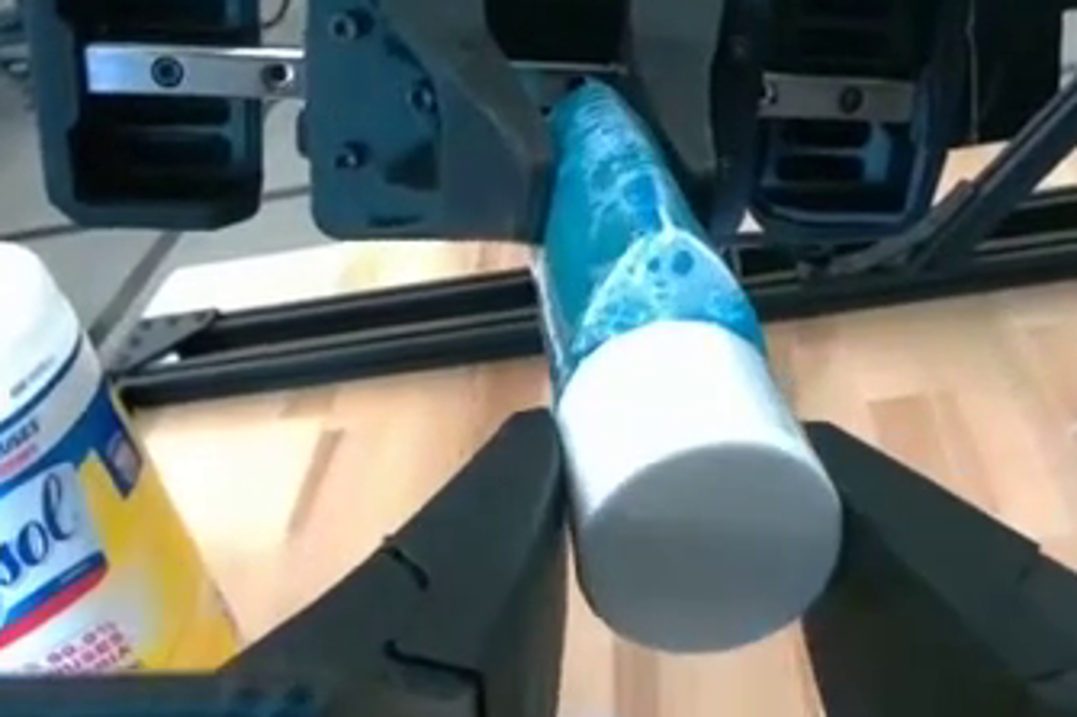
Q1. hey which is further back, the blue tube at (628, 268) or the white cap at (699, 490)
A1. It's the blue tube.

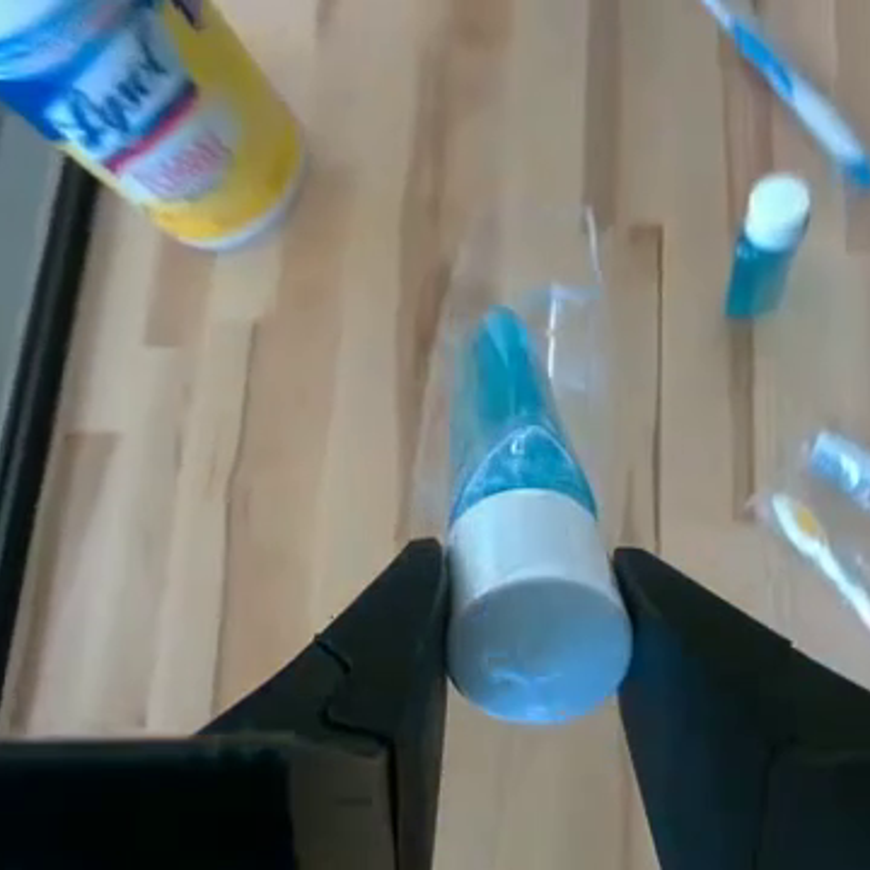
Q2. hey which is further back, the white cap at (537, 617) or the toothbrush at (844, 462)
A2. It's the toothbrush.

